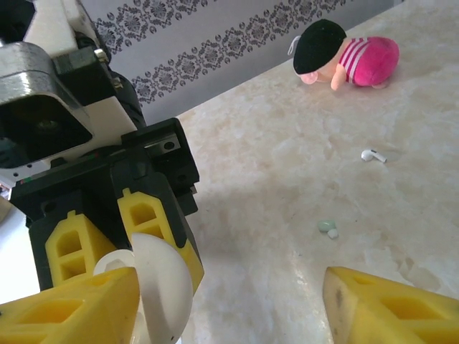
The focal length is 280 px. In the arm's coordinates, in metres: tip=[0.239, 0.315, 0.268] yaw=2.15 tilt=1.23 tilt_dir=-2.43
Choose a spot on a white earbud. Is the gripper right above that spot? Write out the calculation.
White earbud: pixel (372, 155)
Going straight down, the gripper lands: below the picture
Gap right in the picture ~ 0.129 m
Gap up in the picture ~ 0.254 m
Picture right, in the arm's axes = (cos(yaw), sin(yaw)) = (cos(2.15), sin(2.15)) = (-0.547, 0.837)
Picture up, in the arm's axes = (-sin(yaw), cos(yaw)) = (-0.837, -0.547)
Move = gap right * picture right + gap up * picture up = 0.129 * (-0.547, 0.837) + 0.254 * (-0.837, -0.547) = (-0.283, -0.031) m
Goal = tip + move = (0.239, 0.315) + (-0.283, -0.031) = (-0.044, 0.284) m
Distance to move = sqrt((-0.283)**2 + (-0.031)**2) = 0.285 m
Lined up (within 0.02 m)? 0.285 >= 0.02, so no
